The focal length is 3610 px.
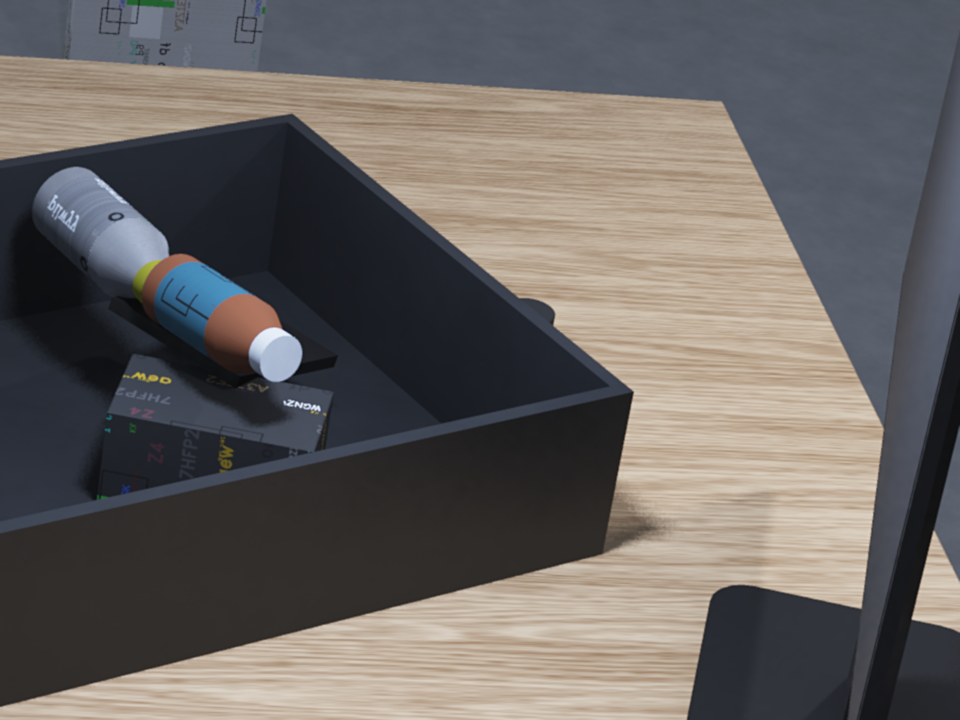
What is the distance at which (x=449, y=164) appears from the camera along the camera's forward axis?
2.739 meters

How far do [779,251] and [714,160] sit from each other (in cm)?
14.8

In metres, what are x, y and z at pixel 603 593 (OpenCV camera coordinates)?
(0.077, 0.145, 2.246)

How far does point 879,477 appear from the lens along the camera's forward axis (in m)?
2.100

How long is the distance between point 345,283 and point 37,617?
19.61 inches

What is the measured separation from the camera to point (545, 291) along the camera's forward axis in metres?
2.584

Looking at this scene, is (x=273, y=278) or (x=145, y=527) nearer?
(x=145, y=527)

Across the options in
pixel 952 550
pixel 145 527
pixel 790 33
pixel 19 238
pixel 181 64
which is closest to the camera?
pixel 145 527

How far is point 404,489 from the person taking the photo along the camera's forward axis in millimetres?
2152

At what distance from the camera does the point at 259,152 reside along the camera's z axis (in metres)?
2.484

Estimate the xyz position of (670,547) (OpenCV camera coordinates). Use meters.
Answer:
(0.122, 0.120, 2.305)

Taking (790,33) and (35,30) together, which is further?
(790,33)

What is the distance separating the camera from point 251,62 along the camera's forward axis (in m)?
4.715

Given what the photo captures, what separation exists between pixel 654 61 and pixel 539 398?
9.237 feet

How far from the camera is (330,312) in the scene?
2483 millimetres

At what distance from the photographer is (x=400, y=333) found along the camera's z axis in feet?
7.922

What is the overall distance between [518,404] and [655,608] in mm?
169
